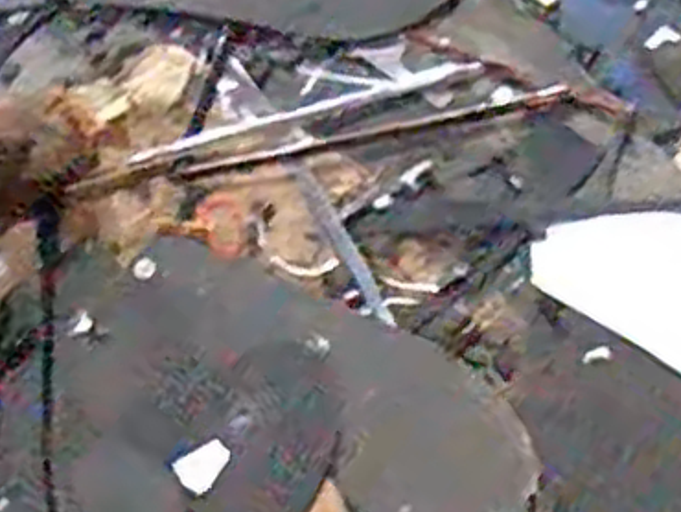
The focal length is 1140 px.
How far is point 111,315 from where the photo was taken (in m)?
0.580

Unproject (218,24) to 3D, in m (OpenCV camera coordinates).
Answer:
(-0.071, -0.135, 0.658)

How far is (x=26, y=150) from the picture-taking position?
595 millimetres

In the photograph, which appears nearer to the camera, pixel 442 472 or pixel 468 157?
pixel 442 472

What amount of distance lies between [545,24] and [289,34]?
148 mm

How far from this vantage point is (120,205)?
1.986 feet

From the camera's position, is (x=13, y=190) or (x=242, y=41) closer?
(x=13, y=190)

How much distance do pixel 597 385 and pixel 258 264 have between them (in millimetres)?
182

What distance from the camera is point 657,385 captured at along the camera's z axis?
56.3cm

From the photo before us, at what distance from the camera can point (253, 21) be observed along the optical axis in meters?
0.661

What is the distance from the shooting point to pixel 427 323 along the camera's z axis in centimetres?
59.2

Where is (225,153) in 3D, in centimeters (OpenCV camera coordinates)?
(-6.4, -5.7, 63.0)

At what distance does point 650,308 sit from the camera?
23.03 inches

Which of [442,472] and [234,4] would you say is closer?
[442,472]

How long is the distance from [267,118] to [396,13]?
0.102 metres

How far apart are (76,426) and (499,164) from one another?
0.262 meters

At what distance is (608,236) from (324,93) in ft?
0.576

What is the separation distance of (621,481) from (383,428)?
11.3 centimetres

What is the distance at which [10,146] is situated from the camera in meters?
0.592

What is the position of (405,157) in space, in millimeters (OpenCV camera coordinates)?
(36, -55, 633)

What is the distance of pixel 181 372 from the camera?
22.47 inches
